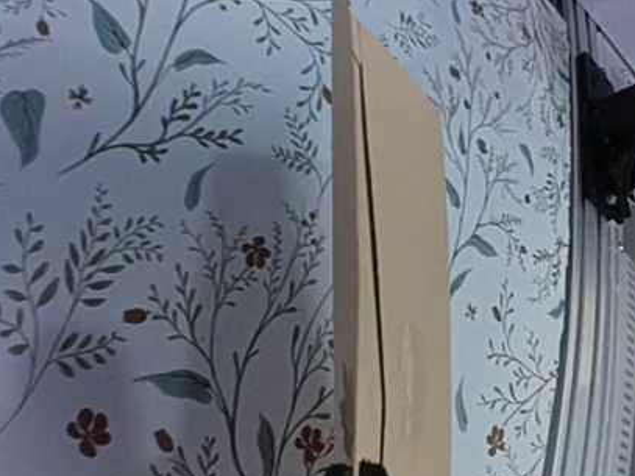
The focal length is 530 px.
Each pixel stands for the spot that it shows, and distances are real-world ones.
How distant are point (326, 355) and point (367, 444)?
11.3 centimetres

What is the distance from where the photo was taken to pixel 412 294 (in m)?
0.155

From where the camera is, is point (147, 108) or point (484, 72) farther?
point (484, 72)

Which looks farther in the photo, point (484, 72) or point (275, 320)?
point (484, 72)

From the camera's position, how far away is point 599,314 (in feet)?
1.313

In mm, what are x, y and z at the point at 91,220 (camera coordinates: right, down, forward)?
(-89, -6, 196)

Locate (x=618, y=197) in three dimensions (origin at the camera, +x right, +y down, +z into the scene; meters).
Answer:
(0.281, -0.036, 0.442)

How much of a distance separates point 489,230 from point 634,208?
278 millimetres

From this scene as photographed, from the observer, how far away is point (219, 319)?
21.7cm

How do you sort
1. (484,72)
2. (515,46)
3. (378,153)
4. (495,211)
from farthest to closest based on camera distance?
(515,46), (484,72), (495,211), (378,153)

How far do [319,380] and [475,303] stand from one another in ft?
0.400

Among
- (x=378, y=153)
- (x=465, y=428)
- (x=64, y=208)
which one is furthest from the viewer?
(x=465, y=428)

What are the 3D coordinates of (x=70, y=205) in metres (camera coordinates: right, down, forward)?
(-0.096, -0.012, 0.192)

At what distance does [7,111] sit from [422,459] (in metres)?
0.198

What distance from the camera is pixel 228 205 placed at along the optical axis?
0.764 ft

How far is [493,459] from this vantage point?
28.8 centimetres

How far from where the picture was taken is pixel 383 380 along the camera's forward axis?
0.139 m

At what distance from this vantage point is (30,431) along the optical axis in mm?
163

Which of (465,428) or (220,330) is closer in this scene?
(220,330)

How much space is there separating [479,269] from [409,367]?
0.186 meters

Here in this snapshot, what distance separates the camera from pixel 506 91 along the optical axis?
15.70 inches

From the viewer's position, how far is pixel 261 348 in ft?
0.736

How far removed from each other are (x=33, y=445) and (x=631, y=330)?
469 millimetres
